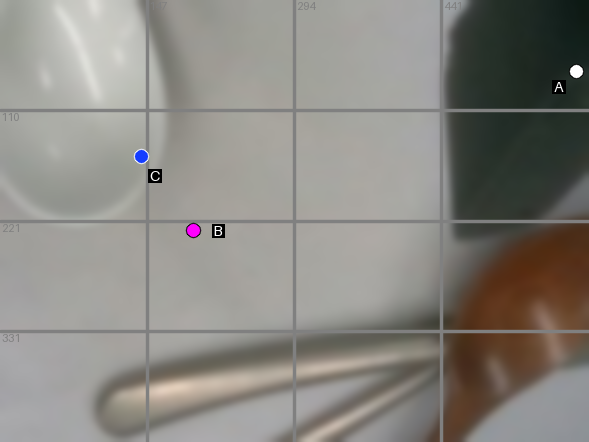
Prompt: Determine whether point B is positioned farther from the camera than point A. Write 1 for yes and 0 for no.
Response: 1

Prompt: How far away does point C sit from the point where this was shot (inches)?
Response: Roughly 7.5in.

